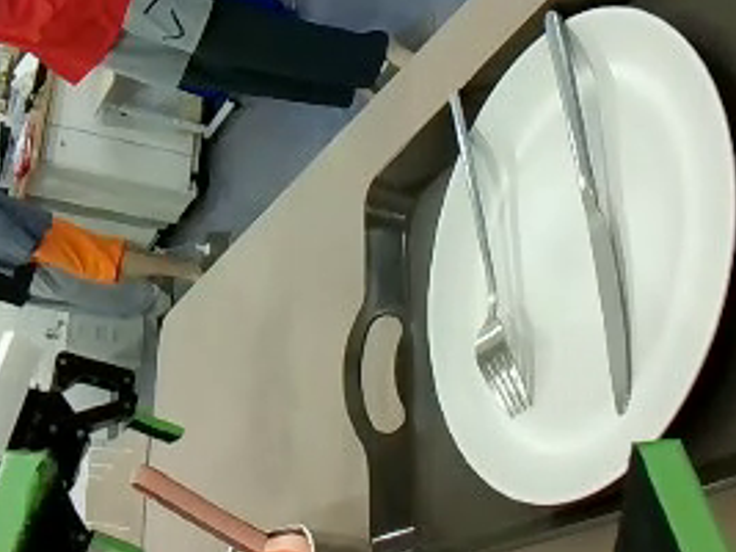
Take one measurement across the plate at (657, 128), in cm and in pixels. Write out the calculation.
Physical size ≈ 25.4 cm
Edge pixels: (528, 499), (636, 9)
Size in pixels = √((636 − 528)² + (499 − 9)²) = 502 px
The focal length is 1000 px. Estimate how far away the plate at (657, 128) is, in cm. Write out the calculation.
Distance = focal length × physical size ÷ size in pixels = 1000 × 25.4 ÷ 502 = 50.6 cm
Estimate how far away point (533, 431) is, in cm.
51.2
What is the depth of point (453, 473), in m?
0.597
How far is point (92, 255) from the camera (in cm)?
428.3
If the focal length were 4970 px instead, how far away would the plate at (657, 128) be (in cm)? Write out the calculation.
Distance = focal length × physical size ÷ size in pixels = 4970 × 25.4 ÷ 502 = 251.5 cm
